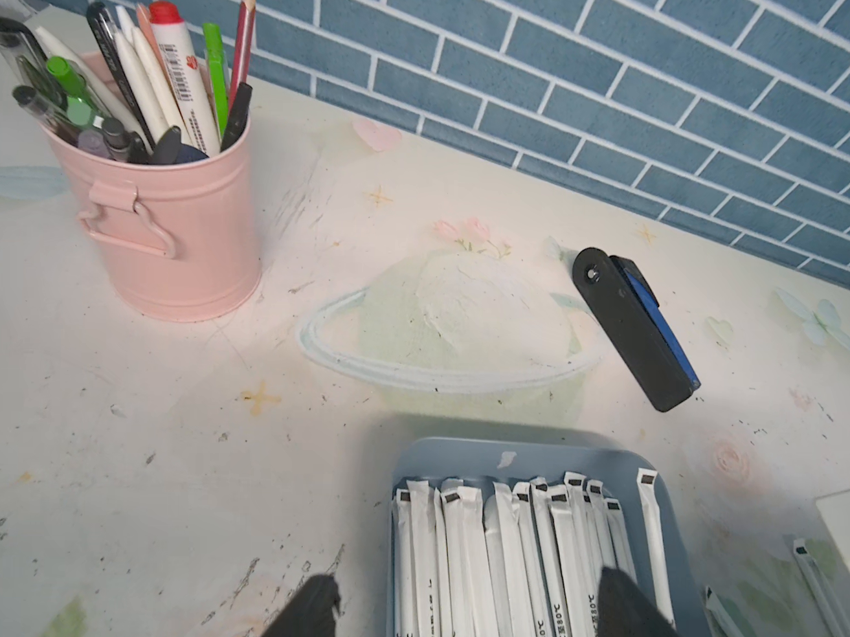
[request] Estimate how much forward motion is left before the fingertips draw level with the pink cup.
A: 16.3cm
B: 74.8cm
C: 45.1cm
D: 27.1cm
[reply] A
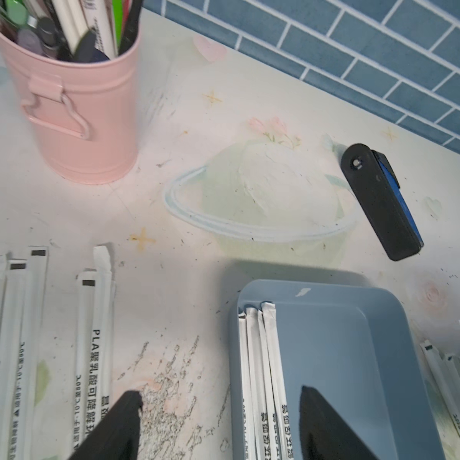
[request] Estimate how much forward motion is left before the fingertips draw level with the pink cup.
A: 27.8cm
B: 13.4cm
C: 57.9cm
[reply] B
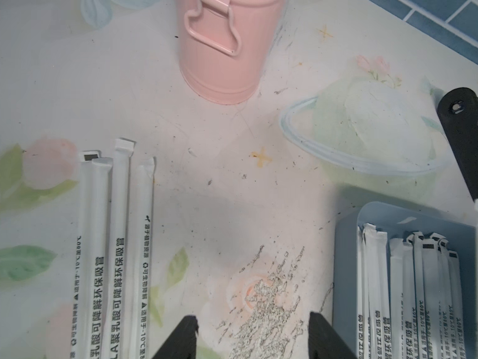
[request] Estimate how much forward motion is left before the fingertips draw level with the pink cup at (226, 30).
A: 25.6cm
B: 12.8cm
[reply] B
